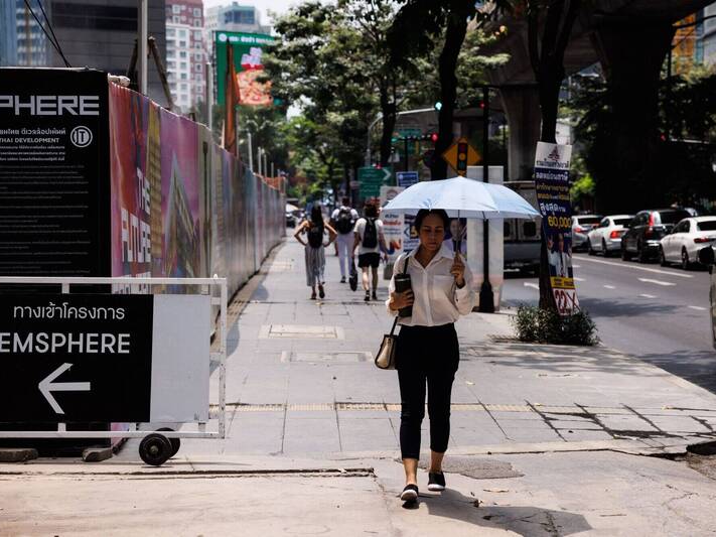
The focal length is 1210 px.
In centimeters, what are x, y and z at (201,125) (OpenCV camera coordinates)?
(-203, -186, 1569)

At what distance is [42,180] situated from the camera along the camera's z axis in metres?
8.09

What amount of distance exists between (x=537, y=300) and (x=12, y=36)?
11.8 metres

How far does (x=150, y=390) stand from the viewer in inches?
297

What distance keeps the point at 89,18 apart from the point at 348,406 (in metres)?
28.9

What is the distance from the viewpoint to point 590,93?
5281 centimetres

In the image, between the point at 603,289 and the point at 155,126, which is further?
the point at 603,289

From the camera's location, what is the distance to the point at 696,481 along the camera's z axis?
800 centimetres

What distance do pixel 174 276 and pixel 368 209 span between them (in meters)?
10.2

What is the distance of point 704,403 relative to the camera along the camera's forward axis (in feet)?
36.1

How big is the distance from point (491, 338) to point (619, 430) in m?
6.97

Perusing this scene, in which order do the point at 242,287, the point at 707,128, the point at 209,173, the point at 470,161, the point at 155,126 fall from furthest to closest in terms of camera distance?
the point at 707,128 > the point at 242,287 > the point at 470,161 > the point at 209,173 > the point at 155,126

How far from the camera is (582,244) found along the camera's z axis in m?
50.2

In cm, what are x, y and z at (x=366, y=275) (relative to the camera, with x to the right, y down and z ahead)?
(15, 13, 2245)

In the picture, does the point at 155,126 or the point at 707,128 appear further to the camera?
the point at 707,128

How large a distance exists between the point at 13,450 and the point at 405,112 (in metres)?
33.1

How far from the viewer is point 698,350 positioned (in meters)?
16.1

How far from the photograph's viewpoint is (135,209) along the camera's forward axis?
9276mm

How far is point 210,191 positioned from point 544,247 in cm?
472

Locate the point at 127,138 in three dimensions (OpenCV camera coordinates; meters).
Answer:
(-1.71, -0.96, 8.96)

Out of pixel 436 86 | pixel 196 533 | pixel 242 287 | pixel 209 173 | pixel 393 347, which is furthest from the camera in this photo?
pixel 436 86

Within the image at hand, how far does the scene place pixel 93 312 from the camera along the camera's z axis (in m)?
7.50

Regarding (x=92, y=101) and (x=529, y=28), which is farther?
(x=529, y=28)
